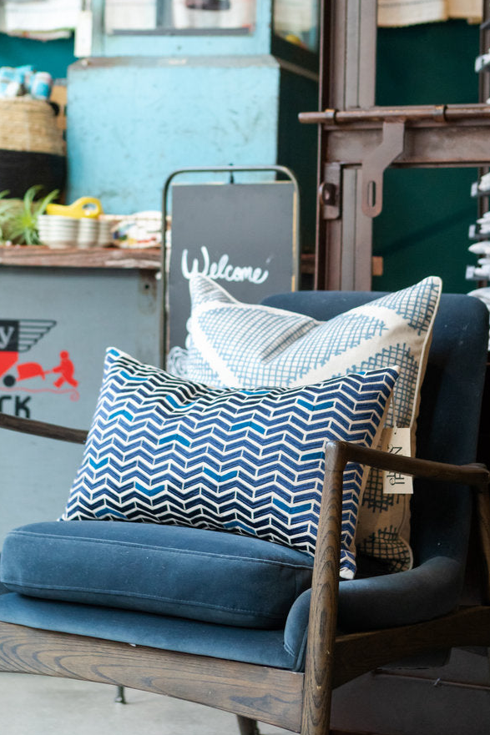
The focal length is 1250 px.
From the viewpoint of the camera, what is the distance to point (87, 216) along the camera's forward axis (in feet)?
11.1

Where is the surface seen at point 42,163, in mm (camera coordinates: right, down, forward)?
(-620, -625, 3779)

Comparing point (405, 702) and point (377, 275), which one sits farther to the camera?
point (377, 275)

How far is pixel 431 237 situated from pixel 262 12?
3.54ft

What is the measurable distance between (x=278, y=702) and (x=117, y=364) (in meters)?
0.72

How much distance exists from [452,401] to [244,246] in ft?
3.45

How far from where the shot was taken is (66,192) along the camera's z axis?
13.0 feet

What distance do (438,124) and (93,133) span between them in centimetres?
169

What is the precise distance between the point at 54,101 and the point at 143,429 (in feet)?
7.53

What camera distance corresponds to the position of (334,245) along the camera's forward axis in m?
2.66

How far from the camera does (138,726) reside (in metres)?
2.73

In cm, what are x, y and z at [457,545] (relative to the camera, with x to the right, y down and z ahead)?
(37, 31, 218)

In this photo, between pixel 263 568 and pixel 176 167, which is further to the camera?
pixel 176 167

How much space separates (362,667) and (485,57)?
67.5 inches

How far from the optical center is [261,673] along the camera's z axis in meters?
1.80

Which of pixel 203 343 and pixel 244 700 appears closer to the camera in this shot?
pixel 244 700

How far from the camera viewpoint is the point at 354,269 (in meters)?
2.64

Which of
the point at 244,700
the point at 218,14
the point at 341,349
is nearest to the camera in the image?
the point at 244,700

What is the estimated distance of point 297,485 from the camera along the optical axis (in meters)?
1.94

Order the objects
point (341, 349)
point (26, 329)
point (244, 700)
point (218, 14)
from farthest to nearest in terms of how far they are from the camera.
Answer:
point (218, 14) → point (26, 329) → point (341, 349) → point (244, 700)

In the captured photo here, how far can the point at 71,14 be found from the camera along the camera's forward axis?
447 centimetres

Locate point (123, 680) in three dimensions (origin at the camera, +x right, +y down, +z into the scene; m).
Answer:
(-0.19, 0.47, 1.91)

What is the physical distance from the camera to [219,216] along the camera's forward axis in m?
3.20
